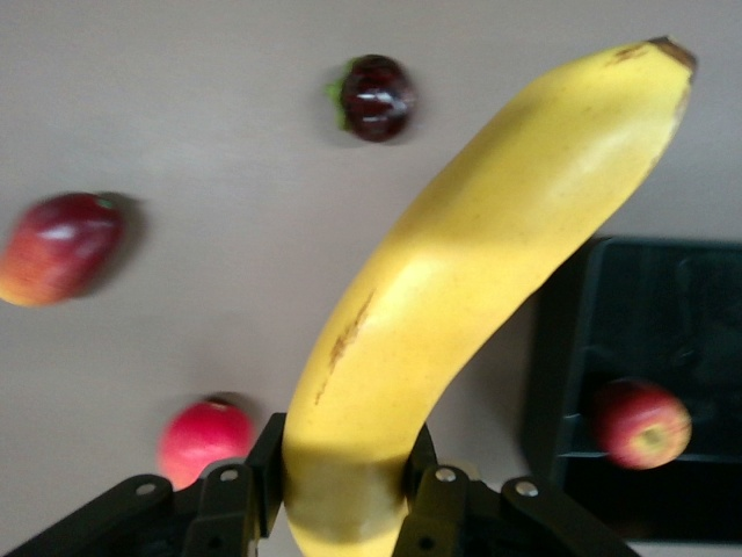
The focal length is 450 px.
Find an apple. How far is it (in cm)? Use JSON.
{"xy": [640, 424], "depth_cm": 36.9}
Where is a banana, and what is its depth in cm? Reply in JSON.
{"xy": [464, 291], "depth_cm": 10.4}
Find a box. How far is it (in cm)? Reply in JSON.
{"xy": [580, 349], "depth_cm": 33.2}
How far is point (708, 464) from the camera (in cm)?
45.0
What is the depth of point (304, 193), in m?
0.382
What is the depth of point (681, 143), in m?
0.376
